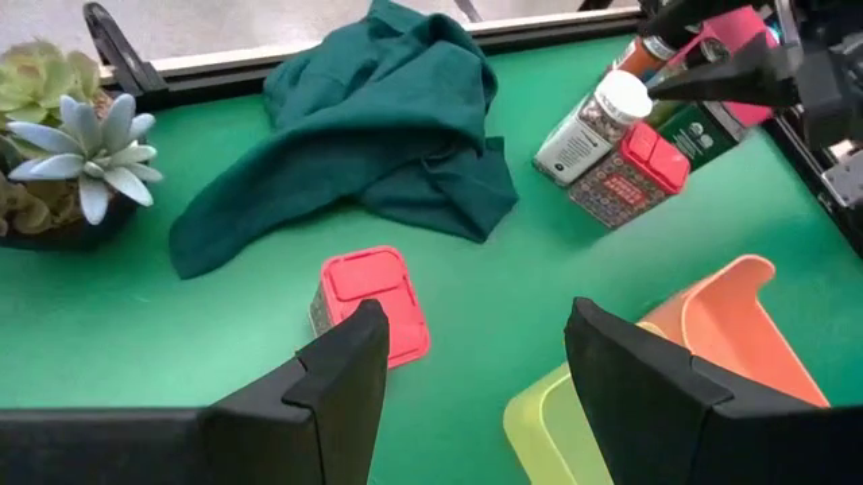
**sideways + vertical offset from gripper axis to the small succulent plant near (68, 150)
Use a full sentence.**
Lining up the fingers on the small succulent plant near (68, 150) means moving them 18.8 cm left and 2.8 cm up.

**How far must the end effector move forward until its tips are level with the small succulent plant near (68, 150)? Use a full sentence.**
Projected onto the approach axis, the distance from the fingertips to the small succulent plant near (68, 150) comes to 11.5 cm.

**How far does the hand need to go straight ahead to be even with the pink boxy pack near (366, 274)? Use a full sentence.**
Ignoring sideways offset, the pink boxy pack near (366, 274) is ahead of the fingertips along the tool axis by 13.1 cm.

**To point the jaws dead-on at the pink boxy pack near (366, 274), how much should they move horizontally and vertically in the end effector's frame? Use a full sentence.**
To center the pink boxy pack near (366, 274) on the tool axis, the gripper moves 5.0 cm left and 4.4 cm down.

